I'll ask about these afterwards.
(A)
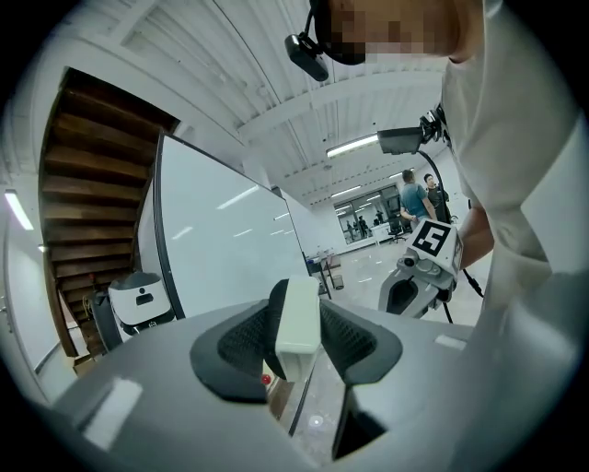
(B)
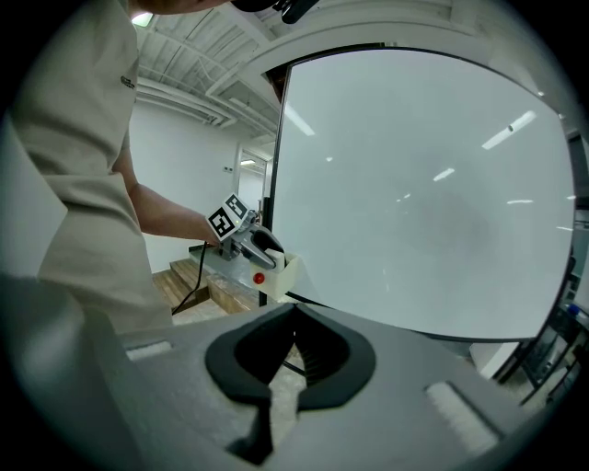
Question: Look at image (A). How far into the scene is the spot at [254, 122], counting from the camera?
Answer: 1.41 meters

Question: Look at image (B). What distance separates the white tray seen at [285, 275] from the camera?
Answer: 0.36 meters

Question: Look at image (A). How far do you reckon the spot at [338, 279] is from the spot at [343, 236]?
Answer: 1.93 meters

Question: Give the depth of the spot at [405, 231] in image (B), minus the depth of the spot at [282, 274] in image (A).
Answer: -0.58 meters

